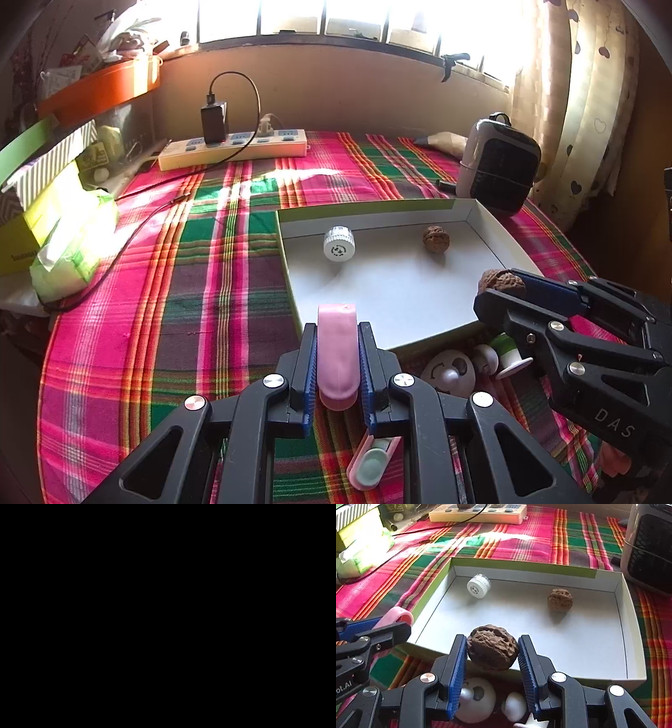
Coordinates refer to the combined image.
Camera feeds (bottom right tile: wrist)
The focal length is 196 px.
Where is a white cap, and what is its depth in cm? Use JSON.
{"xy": [478, 585], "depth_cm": 23.9}
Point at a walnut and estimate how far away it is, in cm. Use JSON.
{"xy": [559, 599], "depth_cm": 21.3}
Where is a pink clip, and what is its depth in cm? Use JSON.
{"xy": [396, 615], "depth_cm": 15.7}
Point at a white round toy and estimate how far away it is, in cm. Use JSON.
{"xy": [476, 699], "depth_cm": 14.2}
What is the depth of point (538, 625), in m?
0.21
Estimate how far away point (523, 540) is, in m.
0.35
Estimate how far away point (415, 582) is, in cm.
30.4
